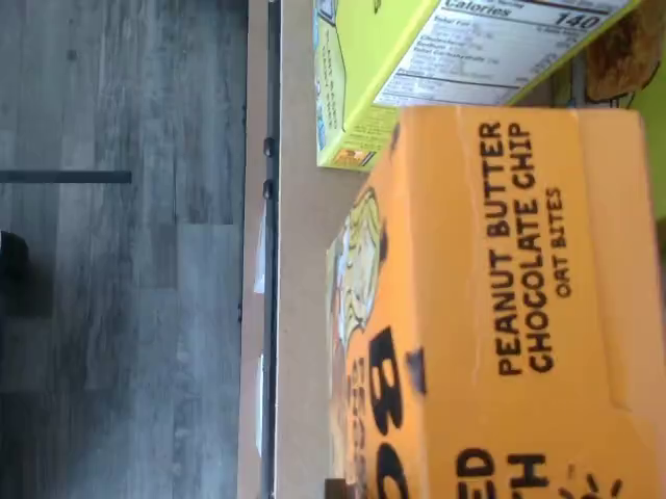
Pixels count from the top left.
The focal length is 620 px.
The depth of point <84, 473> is 88.6cm.
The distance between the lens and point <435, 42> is 16.2cm.
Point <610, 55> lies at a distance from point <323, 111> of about 11.4cm.
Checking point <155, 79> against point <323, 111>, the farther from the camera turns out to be point <155, 79>.
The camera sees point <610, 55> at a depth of 24.5cm.
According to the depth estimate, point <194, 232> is 96.8cm from the camera.
